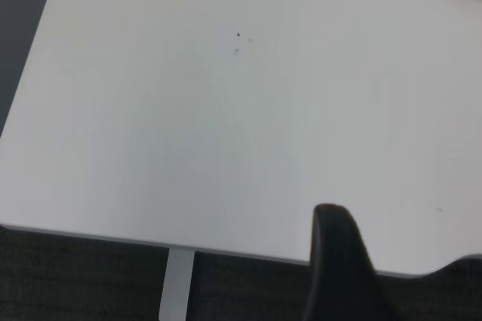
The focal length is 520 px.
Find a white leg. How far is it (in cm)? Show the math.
Position in the image: (176, 287)
Edges: (164, 283), (190, 287)
Size in pixels = √((190 − 164)² + (287 − 283)²) = 26 px
Real size ≈ 5.7 cm
Distance = focal length × real size / size in pixels = 520 × 5.7 / 26 = 114.0 cm
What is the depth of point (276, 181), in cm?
49.8
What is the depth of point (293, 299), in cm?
111.9
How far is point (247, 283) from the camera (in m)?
1.13
